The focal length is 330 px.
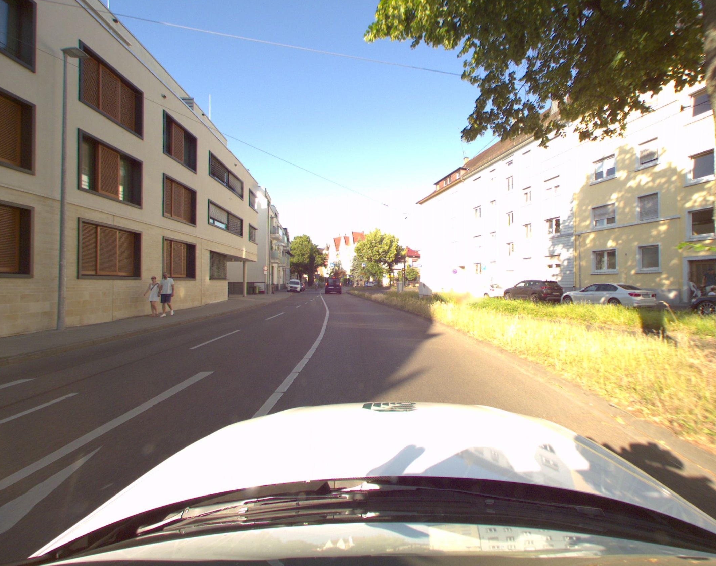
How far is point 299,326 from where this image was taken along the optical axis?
11779 millimetres

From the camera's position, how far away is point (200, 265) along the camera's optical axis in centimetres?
1985

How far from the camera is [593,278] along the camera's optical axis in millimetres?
20841

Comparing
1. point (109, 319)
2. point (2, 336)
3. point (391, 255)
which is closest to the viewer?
point (2, 336)

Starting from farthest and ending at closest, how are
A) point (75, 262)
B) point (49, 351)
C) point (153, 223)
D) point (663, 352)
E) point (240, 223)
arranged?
point (240, 223) → point (153, 223) → point (75, 262) → point (49, 351) → point (663, 352)

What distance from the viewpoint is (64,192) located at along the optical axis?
1104 centimetres

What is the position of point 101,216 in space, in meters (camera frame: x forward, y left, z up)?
(12.84, 9.37, 2.45)

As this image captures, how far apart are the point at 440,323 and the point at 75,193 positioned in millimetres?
13054

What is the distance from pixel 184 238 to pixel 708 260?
1066 inches

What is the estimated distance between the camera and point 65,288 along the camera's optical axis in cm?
1105

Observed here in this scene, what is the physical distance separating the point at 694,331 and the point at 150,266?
18006mm

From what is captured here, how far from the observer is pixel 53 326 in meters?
11.1

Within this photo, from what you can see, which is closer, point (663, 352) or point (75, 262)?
point (663, 352)

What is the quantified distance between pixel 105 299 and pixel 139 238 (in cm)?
310

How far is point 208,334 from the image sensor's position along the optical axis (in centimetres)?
1064

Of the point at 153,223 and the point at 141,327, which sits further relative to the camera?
the point at 153,223

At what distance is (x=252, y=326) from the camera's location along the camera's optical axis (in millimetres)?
12370

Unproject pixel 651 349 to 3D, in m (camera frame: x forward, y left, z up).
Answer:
(4.53, -4.41, -0.99)

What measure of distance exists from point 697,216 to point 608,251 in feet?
14.9

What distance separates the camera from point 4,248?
10.00 m

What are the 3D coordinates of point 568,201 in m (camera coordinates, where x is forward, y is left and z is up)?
(22.66, -15.58, 5.93)

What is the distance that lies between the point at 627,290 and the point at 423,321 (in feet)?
36.5

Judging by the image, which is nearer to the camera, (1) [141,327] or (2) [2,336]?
(2) [2,336]
